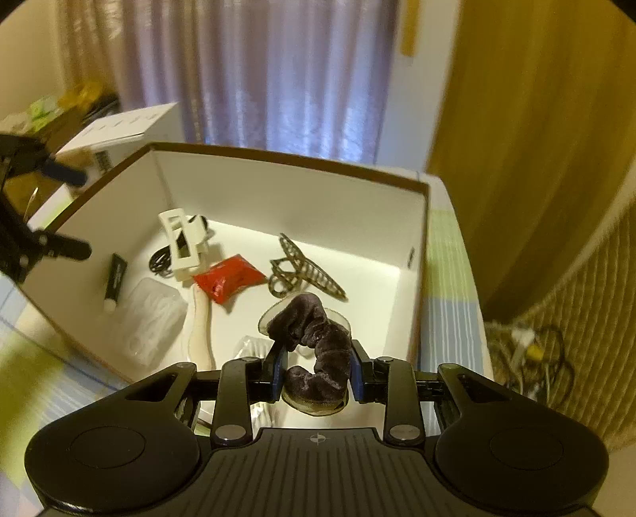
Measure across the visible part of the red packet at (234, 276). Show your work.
Real span ≈ 5.8 cm
Opposite edges: (205, 292), (254, 266)
Span in the image = sqrt((254 - 205)^2 + (292 - 266)^2) = 55 px
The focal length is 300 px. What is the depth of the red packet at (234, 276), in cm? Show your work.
Distance = focal length * real span / span in the image = 300 * 5.8 / 55 = 31.6 cm
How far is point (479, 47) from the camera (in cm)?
30.9
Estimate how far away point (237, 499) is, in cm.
3.8
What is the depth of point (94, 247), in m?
0.27
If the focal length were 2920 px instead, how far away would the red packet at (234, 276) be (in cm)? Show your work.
Distance = focal length * real span / span in the image = 2920 * 5.8 / 55 = 307.9 cm
